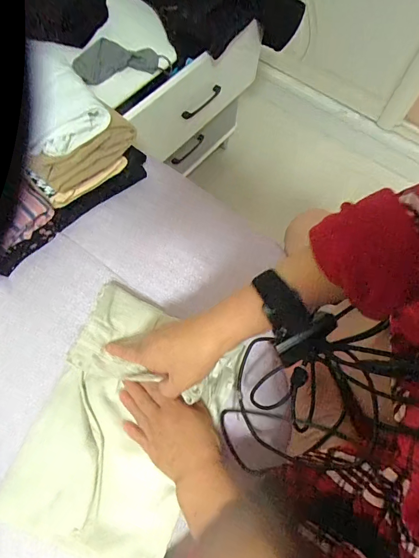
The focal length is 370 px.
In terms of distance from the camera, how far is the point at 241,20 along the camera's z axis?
2.689 feet

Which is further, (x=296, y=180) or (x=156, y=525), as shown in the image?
(x=296, y=180)

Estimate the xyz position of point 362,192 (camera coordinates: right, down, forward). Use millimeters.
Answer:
(462, -262, 1111)

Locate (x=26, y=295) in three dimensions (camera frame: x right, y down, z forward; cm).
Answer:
(-26.8, 2.3, 53.9)

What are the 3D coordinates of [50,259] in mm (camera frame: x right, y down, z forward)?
(-244, -30, 568)

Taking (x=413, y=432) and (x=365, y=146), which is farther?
(x=365, y=146)

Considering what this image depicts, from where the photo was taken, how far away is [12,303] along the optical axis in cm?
52.9

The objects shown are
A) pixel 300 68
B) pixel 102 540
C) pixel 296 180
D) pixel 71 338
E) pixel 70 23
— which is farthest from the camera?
pixel 296 180

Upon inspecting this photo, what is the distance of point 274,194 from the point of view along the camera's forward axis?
133.5 centimetres

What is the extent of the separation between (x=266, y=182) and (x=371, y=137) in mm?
363

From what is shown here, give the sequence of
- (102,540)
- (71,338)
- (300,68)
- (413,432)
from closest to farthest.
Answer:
(413,432) → (102,540) → (71,338) → (300,68)

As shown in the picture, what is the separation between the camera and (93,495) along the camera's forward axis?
1.396ft

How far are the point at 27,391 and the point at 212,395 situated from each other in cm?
24.7

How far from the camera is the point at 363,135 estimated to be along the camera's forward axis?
46.52 inches

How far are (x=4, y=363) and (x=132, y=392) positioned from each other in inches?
7.25

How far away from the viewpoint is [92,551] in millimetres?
409

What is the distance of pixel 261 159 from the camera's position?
1.28 meters

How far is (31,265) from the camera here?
0.56 metres

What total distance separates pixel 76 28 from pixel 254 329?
2.684 ft

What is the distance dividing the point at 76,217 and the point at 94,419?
31.7 cm

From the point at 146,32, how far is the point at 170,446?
0.80 metres

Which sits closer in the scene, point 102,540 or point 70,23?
point 102,540

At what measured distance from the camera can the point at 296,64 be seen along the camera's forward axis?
115.7 cm
